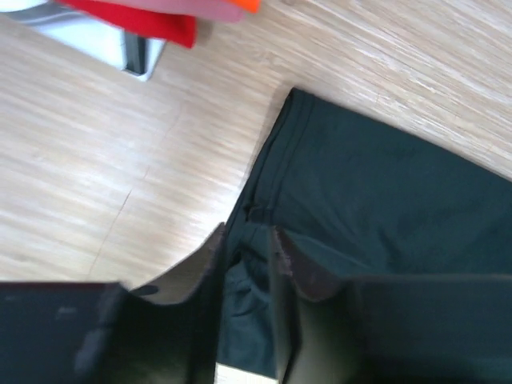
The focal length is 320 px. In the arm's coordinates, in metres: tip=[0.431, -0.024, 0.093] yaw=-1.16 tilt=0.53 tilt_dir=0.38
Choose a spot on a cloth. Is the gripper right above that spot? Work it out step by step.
Cloth: at (374, 200)
Spot straight below the gripper: (248, 182)
Gap right in the picture ≈ 0.091 m
Gap up in the picture ≈ -0.014 m
Picture right, in the arm's axes = (cos(yaw), sin(yaw)) = (cos(-1.16), sin(-1.16)) = (0.399, -0.917)
Picture up, in the arm's axes = (-sin(yaw), cos(yaw)) = (0.917, 0.399)
Move = gap right × picture right + gap up × picture up = 0.091 × (0.399, -0.917) + (-0.014) × (0.917, 0.399) = (0.023, -0.089) m
Target = tip + move = (0.431, -0.024) + (0.023, -0.089) = (0.454, -0.113) m
Distance to move = √(0.023² + (-0.089)²) = 0.092 m
Lined up (within 0.02 m)? 0.092 ≥ 0.02, so no
